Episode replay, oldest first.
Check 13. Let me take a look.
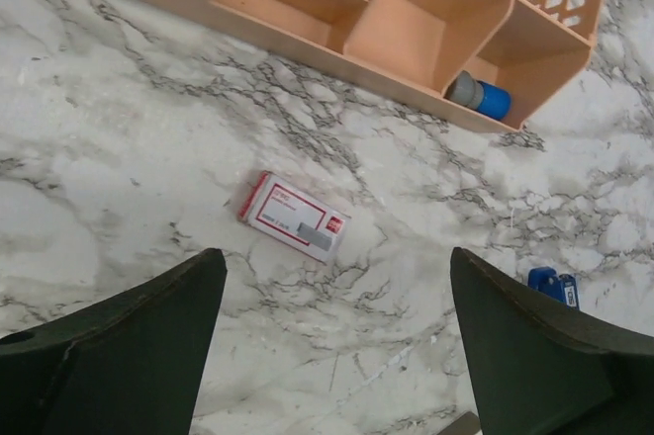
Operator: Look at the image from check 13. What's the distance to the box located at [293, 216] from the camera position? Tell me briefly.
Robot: The box located at [293, 216] sits about 11.2in away.
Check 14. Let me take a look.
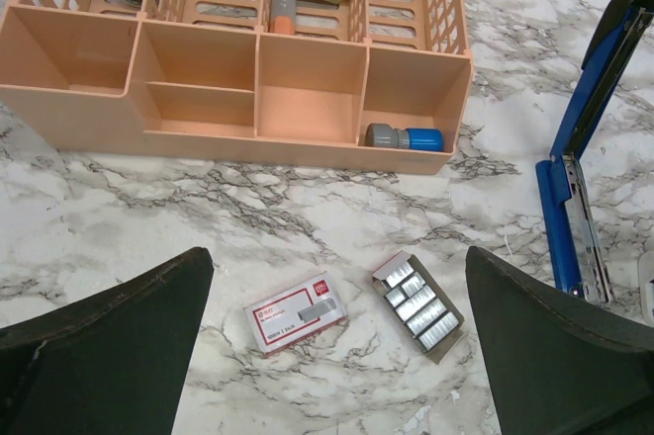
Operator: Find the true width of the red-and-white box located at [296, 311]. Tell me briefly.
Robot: It's about 1.5in across.
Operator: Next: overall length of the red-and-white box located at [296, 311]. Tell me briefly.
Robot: Somewhere around 2.6in.
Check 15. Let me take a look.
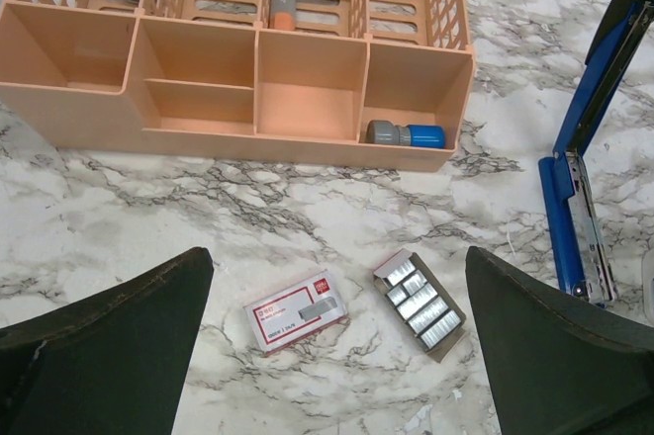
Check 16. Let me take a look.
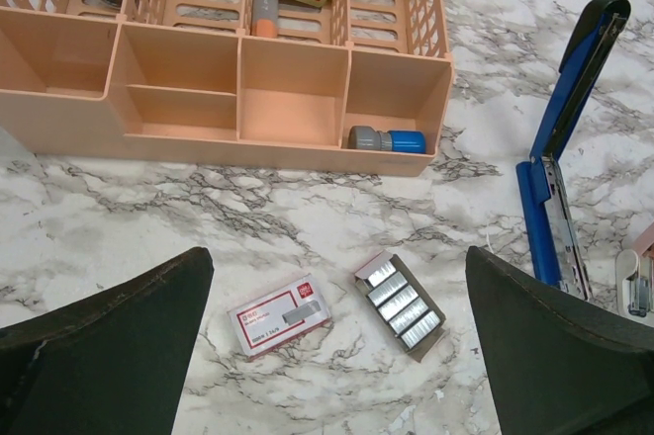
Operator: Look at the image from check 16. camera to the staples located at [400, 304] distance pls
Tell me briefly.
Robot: The depth is 13.6in.
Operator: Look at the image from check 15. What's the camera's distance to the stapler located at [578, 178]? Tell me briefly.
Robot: Roughly 15.0in from the viewpoint.
